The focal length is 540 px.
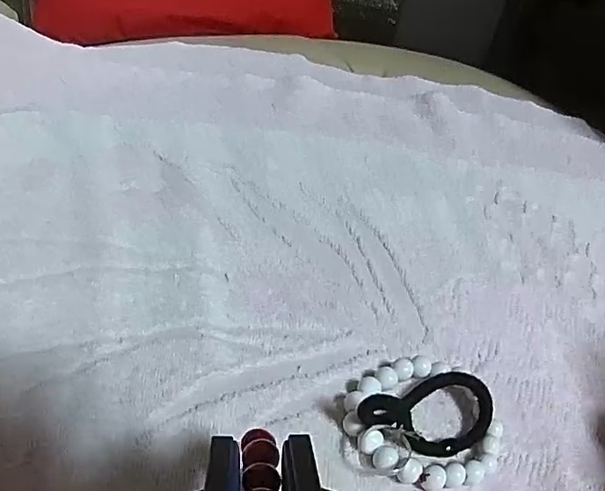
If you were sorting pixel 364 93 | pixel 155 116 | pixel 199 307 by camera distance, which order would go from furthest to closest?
pixel 364 93, pixel 155 116, pixel 199 307

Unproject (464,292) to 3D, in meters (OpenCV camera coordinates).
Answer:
(0.084, 0.022, 0.269)

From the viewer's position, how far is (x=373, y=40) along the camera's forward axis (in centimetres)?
96.2

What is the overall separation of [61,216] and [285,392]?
0.515 feet

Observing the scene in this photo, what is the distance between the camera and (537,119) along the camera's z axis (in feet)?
1.62

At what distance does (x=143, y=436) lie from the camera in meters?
0.18

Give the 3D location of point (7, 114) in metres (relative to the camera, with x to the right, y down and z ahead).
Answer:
(-0.218, -0.105, 0.356)

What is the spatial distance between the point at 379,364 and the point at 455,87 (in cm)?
38.2

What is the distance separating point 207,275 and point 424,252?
0.12 metres

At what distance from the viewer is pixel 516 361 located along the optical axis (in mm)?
239

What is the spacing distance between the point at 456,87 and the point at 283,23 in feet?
0.87

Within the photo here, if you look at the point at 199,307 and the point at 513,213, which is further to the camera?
the point at 513,213

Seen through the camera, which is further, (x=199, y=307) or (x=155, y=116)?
(x=155, y=116)

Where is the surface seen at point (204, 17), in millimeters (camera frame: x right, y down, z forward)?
(-116, -289, 626)

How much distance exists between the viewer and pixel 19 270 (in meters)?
0.23

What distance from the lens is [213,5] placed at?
2.063 ft

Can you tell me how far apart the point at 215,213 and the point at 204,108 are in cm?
13.2

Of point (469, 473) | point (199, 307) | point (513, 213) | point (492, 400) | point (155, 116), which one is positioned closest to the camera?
point (469, 473)

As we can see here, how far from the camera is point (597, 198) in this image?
0.39 m

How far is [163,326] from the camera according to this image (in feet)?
0.71

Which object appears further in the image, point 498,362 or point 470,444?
point 498,362

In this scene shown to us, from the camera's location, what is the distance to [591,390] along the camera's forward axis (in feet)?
0.77

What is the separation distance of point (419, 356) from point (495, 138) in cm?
27.0
